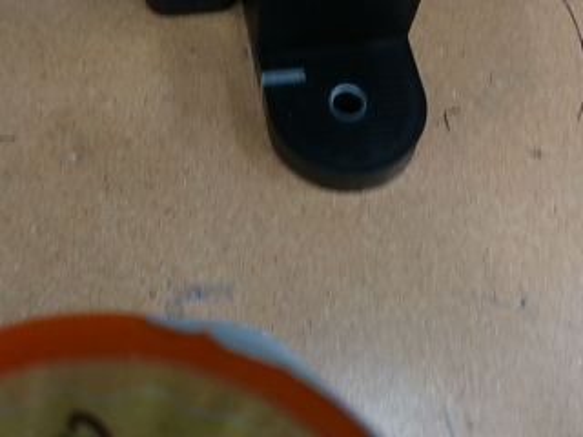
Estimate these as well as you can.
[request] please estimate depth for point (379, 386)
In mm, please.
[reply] That's 365mm.
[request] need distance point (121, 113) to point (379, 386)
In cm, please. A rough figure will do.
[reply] About 27cm, straight-line.
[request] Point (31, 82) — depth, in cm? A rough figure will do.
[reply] Roughly 43cm.
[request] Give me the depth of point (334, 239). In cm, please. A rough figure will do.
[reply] 40cm from the camera.
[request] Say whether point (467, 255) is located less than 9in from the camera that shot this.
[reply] no
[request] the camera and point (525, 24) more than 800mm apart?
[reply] no
